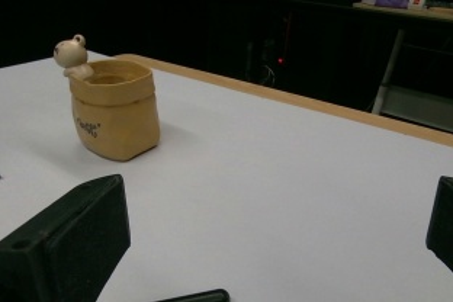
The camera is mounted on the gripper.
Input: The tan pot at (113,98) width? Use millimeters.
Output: That'd be about 77 mm.
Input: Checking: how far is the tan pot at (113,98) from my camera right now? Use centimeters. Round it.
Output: 27 cm.
